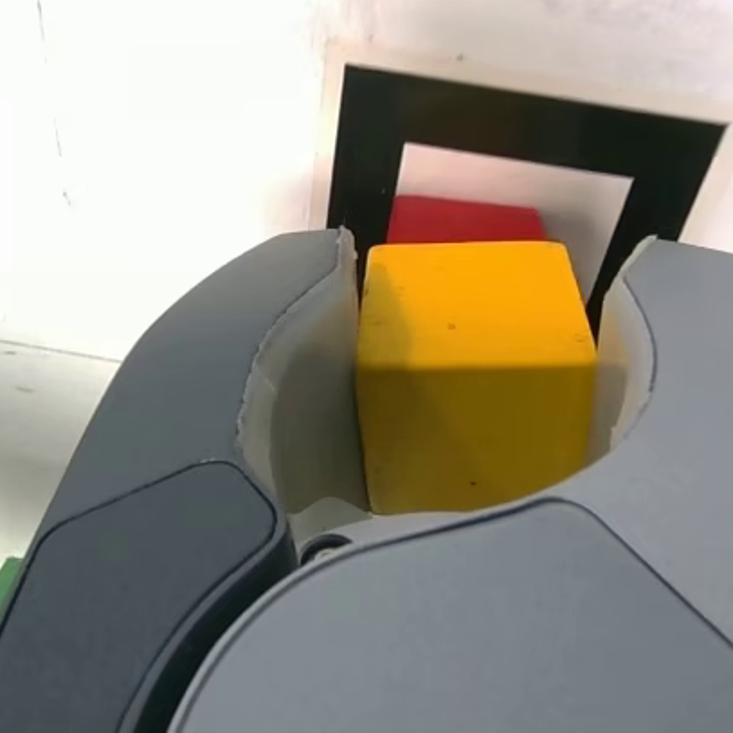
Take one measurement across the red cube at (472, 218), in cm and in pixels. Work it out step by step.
Physical size ≈ 4.0 cm
Opposite edges: (391, 218), (541, 218)
Size in the image = 541 - 391 = 150 px
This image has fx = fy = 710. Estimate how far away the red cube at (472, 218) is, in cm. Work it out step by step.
Distance = focal length × physical size / size in the image = 710 × 4.0 / 150 = 18.9 cm
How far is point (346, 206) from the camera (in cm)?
19.8
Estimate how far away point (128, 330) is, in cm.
23.1
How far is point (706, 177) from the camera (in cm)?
18.3
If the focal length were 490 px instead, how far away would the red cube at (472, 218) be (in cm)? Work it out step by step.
Distance = focal length × physical size / size in the image = 490 × 4.0 / 150 = 13.1 cm
